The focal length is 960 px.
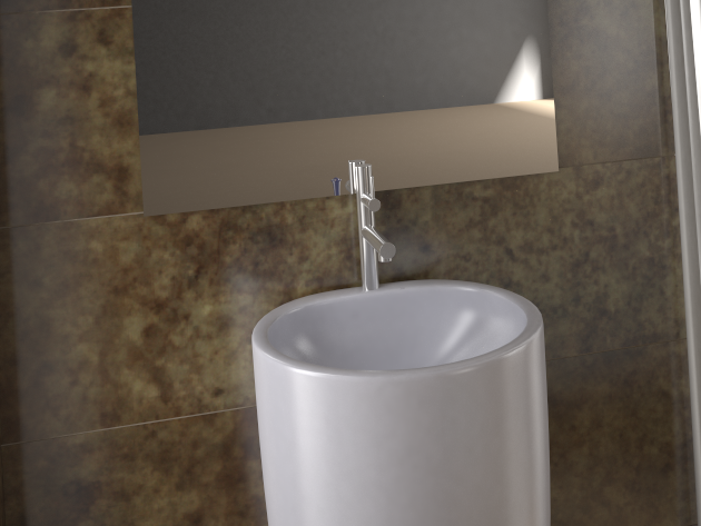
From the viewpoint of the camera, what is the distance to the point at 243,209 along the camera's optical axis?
1.75 m

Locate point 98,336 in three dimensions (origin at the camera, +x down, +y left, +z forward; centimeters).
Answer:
(12, 43, 175)

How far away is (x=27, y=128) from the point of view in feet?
5.38

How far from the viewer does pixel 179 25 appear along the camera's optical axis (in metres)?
1.64

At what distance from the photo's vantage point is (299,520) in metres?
1.53

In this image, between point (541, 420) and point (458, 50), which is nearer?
point (541, 420)

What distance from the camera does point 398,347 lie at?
1785mm

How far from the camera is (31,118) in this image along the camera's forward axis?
5.37 feet

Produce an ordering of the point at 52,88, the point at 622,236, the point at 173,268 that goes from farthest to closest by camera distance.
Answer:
the point at 622,236 > the point at 173,268 > the point at 52,88

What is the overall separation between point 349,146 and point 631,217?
580 millimetres

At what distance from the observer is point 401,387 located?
140 centimetres

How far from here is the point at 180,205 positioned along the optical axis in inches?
67.5

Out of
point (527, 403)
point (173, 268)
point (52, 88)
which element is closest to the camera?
point (527, 403)

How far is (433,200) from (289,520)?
0.59 metres

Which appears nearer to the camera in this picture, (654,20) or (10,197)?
(10,197)

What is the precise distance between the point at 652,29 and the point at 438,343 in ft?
2.37

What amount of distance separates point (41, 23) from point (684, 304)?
4.30 ft

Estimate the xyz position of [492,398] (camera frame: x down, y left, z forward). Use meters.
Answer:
(0.18, -0.20, 1.44)

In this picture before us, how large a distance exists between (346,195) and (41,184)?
0.53 metres

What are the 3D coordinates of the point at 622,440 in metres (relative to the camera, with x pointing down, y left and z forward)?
(0.33, -0.52, 2.01)

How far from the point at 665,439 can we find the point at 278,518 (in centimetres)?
85

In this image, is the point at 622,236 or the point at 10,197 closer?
the point at 10,197

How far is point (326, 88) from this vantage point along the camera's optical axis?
5.63ft
